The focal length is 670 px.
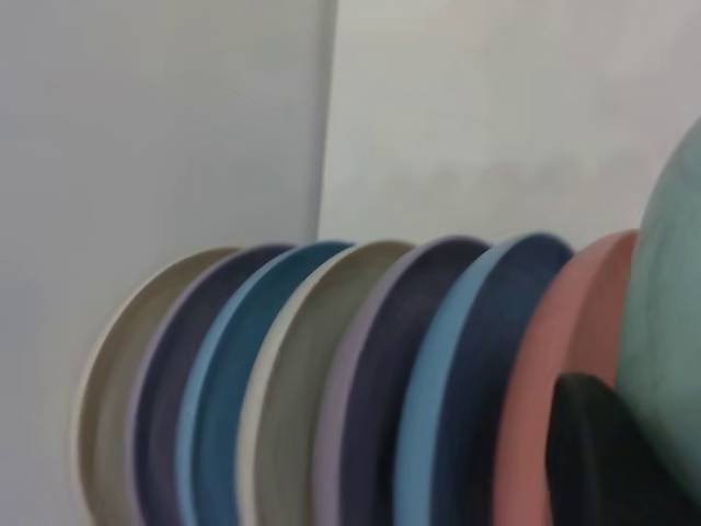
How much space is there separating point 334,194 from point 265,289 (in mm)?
232

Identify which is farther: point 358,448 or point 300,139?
point 300,139

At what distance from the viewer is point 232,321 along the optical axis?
0.989 ft

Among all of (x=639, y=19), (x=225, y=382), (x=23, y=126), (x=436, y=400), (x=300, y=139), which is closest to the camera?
(x=436, y=400)

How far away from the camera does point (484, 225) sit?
46.0 centimetres

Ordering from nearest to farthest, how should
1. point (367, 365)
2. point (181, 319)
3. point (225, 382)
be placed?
point (367, 365) → point (225, 382) → point (181, 319)

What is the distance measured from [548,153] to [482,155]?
0.153 feet

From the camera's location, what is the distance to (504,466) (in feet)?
0.74

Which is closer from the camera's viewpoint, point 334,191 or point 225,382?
point 225,382

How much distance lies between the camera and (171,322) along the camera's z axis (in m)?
0.33

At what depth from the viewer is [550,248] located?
0.991 ft

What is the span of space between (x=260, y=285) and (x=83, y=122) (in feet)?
0.60

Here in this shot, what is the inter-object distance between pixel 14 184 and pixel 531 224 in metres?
0.31

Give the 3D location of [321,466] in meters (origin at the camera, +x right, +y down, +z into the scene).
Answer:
(-0.014, 0.073, 0.251)

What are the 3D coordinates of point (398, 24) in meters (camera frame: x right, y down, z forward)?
(0.032, -0.195, 0.533)

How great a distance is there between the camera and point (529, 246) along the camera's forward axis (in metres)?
0.29

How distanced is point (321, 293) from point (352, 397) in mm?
62

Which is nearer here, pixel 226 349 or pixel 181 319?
pixel 226 349

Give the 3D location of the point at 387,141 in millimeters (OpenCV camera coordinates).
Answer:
(22, -100, 517)

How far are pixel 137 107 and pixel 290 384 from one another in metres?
0.25

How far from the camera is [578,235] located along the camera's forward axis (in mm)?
423

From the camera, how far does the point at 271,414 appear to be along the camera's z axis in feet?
0.89

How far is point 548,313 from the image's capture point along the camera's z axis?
243 millimetres
